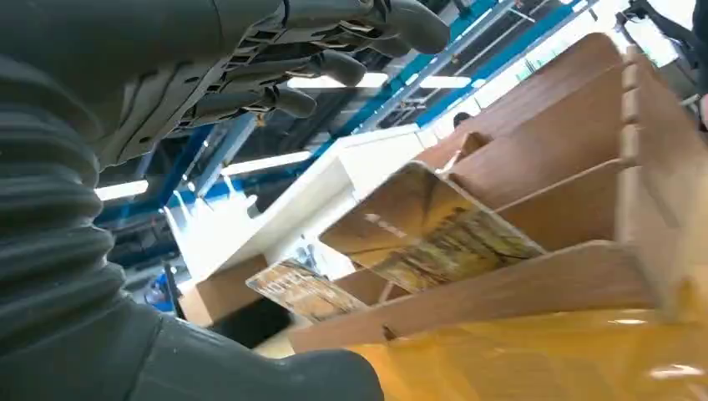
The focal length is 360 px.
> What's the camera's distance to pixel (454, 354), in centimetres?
13.0 cm
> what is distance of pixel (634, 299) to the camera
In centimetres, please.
8.5 cm
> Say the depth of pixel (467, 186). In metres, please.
0.214 m
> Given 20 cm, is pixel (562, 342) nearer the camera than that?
Yes
